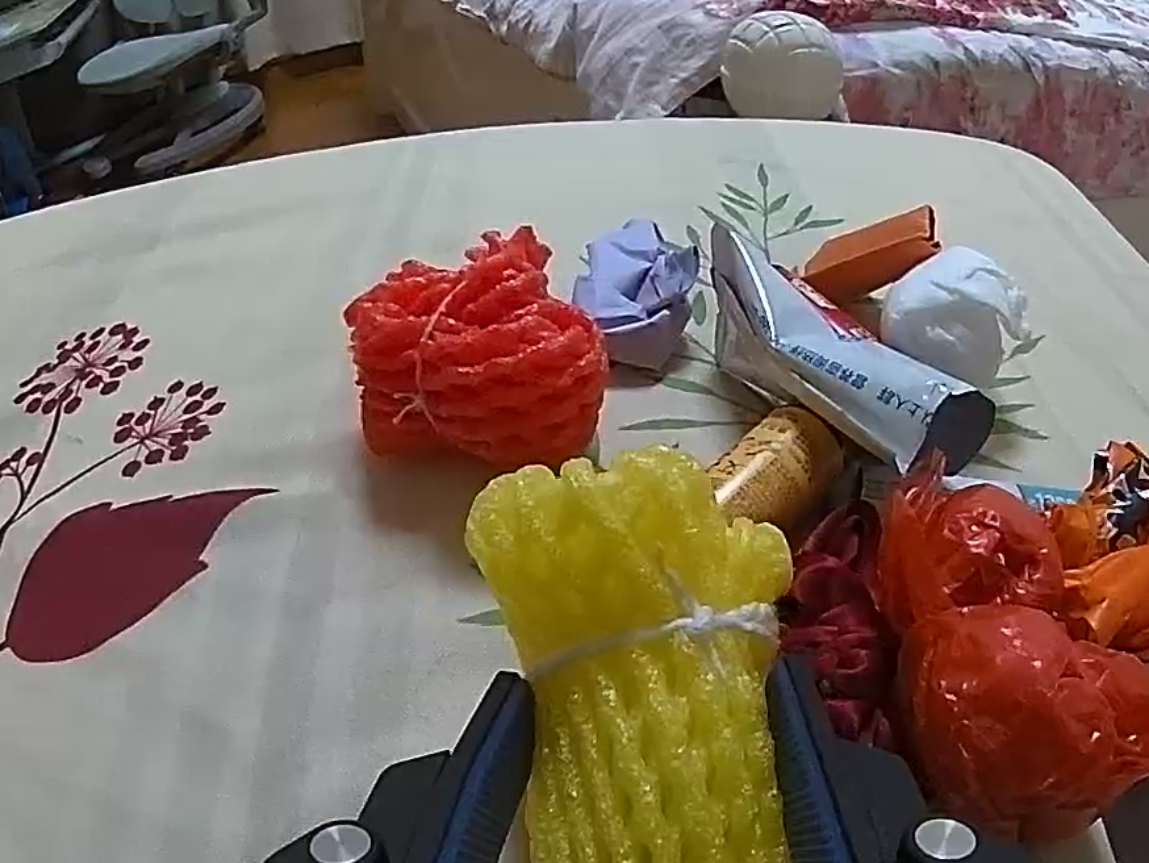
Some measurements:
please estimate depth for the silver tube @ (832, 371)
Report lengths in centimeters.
17.3 cm
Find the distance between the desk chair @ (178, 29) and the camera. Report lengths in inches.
70.3 in
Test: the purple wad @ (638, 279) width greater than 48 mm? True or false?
false
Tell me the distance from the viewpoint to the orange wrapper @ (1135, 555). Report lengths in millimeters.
144 mm
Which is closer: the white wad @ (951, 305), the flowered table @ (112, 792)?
the flowered table
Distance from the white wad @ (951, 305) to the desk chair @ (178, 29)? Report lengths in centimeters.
250.2 cm
